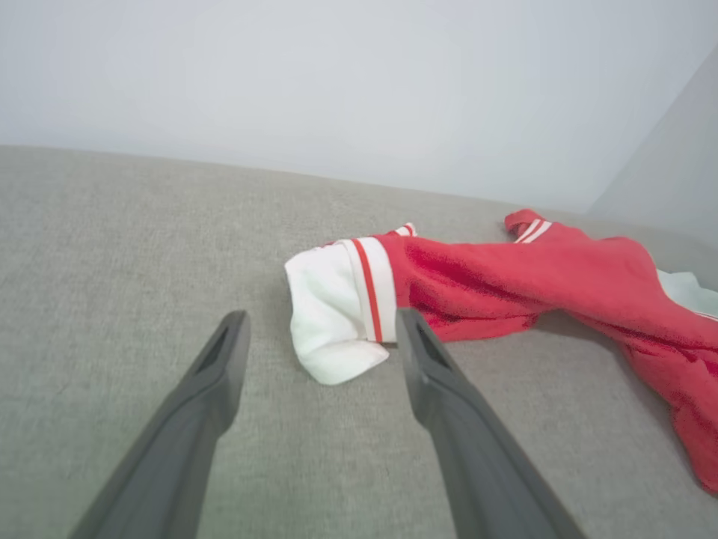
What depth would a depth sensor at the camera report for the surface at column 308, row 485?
about 15.8 cm
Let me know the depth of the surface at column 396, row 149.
about 57.1 cm
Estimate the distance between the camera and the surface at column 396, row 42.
about 47.3 cm
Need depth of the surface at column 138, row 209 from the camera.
about 26.4 cm
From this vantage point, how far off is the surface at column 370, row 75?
about 49.2 cm
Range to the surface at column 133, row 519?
about 5.0 cm
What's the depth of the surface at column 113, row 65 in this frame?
about 40.7 cm
